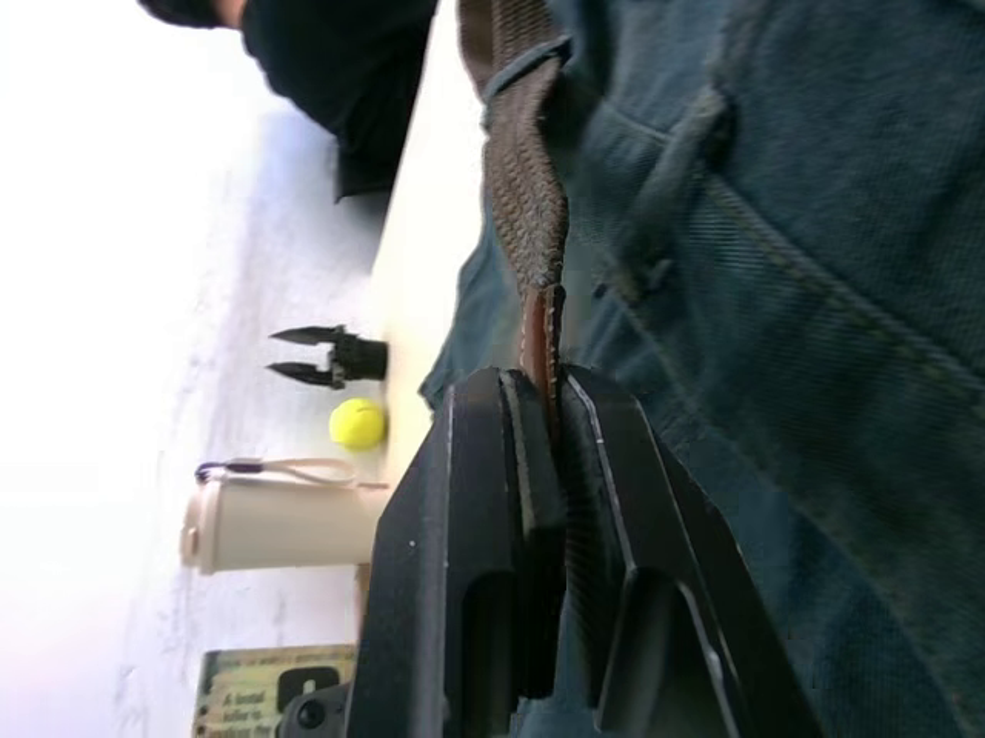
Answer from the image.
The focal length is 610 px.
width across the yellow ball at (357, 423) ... 2.6in
